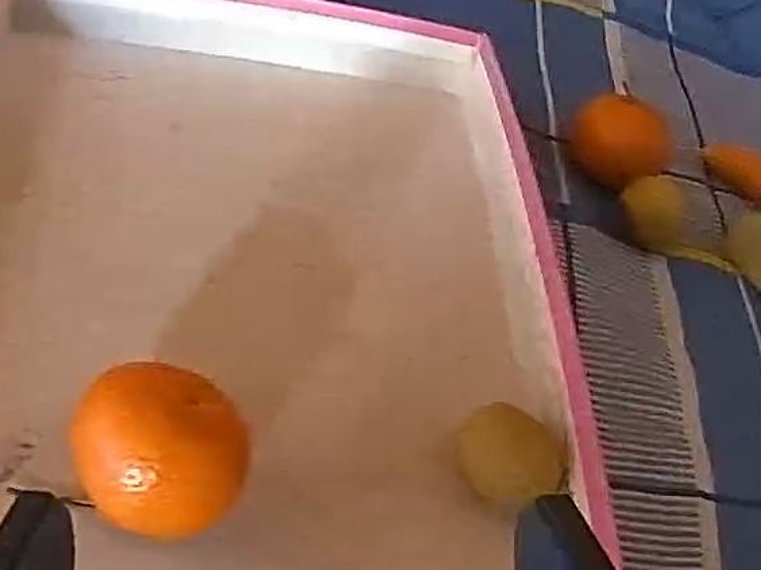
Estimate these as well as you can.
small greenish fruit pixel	x=657, y=210
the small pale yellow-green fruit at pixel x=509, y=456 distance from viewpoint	193 mm
